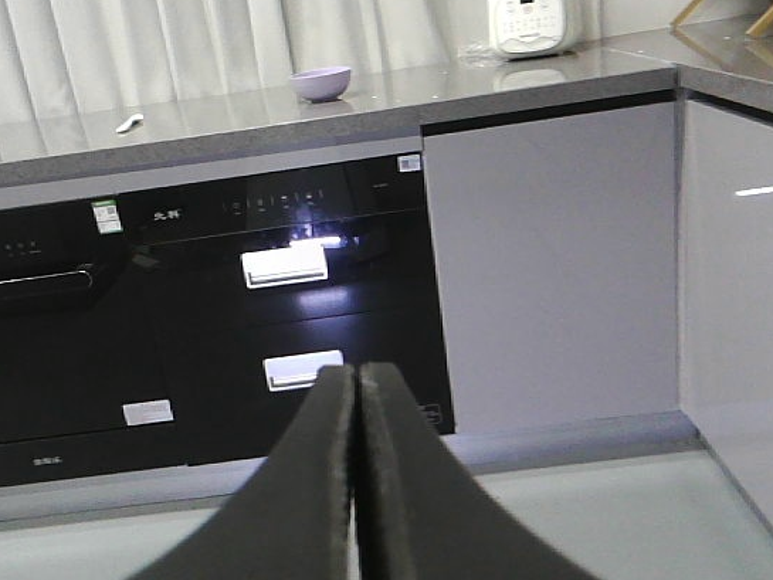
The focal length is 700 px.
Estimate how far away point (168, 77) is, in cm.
190.1
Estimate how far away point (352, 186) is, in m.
1.329
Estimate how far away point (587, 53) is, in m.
1.568
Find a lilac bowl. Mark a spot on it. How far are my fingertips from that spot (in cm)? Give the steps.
Where the fingertips would meet: pixel (358, 415), depth ~ 12.0 cm
Lilac bowl: pixel (319, 84), depth ~ 142.3 cm
Forward = object depth - fingertip depth = 142.3 - 12.0 = 130.3 cm
Right of the fingertips ~ -7.6 cm
Down from the fingertips ~ -34.7 cm
Straight-line distance = sqrt(forward**2 + right**2 + down**2) = sqrt(130.3**2 + (-7.6)**2 + (-34.7)**2) = 135.1 cm
